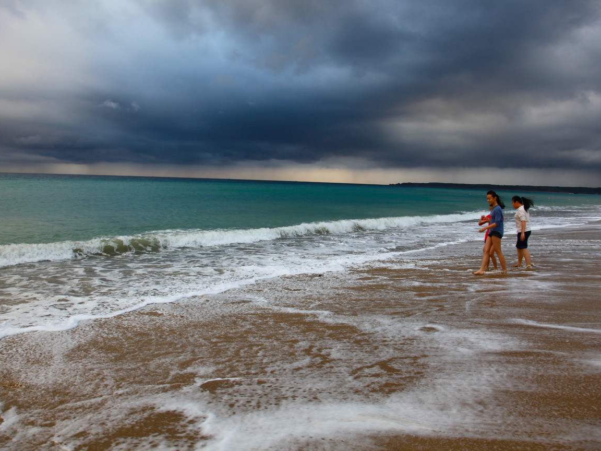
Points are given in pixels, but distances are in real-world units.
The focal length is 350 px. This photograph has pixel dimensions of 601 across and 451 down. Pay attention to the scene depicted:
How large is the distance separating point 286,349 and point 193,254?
8681 millimetres

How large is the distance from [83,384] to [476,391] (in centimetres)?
372

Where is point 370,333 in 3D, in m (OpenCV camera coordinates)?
(0.94, 1.46, 4.71)

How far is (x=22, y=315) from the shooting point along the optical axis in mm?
5686

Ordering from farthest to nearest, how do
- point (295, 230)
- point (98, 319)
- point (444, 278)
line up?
1. point (295, 230)
2. point (444, 278)
3. point (98, 319)

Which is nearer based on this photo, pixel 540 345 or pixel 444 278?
pixel 540 345

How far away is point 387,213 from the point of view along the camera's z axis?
35.9 meters

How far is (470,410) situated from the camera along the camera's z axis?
2.80 metres

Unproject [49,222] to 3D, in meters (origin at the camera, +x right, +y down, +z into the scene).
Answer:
(-13.80, -0.18, 19.23)

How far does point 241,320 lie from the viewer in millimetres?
5370

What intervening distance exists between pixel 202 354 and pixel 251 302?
91.3 inches

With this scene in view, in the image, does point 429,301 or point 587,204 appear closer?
point 429,301

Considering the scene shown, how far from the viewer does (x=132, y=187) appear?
2982 inches

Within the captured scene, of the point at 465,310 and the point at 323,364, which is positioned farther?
the point at 465,310

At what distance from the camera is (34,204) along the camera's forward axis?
2879 centimetres

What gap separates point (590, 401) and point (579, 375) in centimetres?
53

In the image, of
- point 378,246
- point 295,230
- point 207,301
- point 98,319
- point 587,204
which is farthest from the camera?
point 587,204

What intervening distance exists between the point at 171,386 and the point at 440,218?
1161 inches

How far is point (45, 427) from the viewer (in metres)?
2.77

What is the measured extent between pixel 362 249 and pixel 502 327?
28.5ft

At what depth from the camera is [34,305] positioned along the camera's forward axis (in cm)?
628

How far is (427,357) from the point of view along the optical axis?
3874mm

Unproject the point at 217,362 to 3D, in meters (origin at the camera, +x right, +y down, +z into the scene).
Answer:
(-0.92, 1.53, 3.90)
